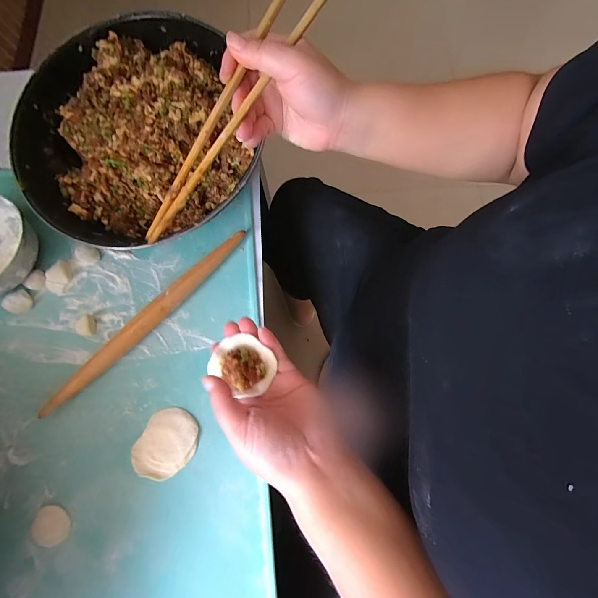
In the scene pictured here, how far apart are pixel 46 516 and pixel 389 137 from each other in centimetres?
54.6

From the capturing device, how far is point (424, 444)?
7.98 inches

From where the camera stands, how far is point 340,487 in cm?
21.4

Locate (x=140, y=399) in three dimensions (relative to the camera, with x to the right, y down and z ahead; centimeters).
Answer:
(-19.6, 12.5, 39.6)

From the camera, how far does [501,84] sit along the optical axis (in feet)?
0.924

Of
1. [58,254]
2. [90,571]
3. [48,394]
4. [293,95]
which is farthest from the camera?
[58,254]

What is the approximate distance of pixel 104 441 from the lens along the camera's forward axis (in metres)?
0.385

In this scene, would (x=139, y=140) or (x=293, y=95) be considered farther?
(x=139, y=140)

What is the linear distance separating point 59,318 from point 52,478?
0.195 meters

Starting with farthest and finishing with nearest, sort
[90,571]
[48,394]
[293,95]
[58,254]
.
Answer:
[58,254], [48,394], [90,571], [293,95]

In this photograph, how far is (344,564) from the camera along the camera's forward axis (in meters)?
0.207

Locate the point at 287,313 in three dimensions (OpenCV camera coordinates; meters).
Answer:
(-0.032, 0.044, 0.942)

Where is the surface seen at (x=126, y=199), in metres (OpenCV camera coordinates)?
(-0.227, -0.132, 0.424)

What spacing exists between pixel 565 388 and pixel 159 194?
447 mm

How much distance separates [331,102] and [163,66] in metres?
0.273

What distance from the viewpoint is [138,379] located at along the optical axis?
1.319ft

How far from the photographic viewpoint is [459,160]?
308 millimetres

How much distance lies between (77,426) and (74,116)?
392 mm

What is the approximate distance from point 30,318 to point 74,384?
0.124 meters

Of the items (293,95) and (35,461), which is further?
(35,461)

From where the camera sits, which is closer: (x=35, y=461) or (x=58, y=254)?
(x=35, y=461)

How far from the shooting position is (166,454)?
0.368 m

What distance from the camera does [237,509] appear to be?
0.363m
